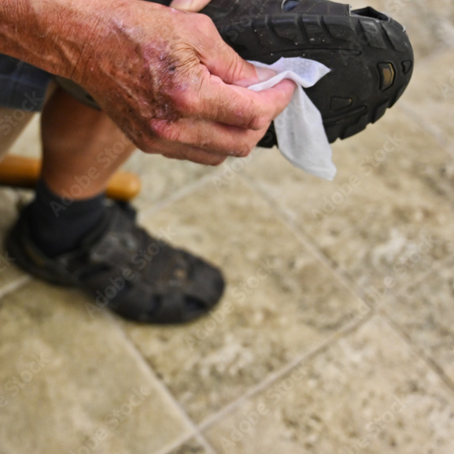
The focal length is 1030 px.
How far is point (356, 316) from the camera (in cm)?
111.8
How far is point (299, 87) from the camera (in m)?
0.796
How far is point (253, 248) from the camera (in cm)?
116.9
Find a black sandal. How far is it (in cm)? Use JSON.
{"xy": [304, 35], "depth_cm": 77.8}
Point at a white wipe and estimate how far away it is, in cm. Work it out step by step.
Pixel: (301, 118)
Endpoints: (286, 58), (315, 175)
Span in pixels = √((315 − 286)² + (175 − 58)²) = 121 px
Actual span ≈ 9.6 cm
Depth = focal length × actual span ÷ span in pixels = 1030 × 9.6 ÷ 121 = 81.7 cm
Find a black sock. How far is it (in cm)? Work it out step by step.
Pixel: (61, 219)
Endpoints: (29, 224), (105, 212)
Span in pixels = √((105 − 29)² + (224 − 212)²) = 77 px
Actual span ≈ 7.9 cm
Depth = focal length × actual span ÷ span in pixels = 1030 × 7.9 ÷ 77 = 105.7 cm
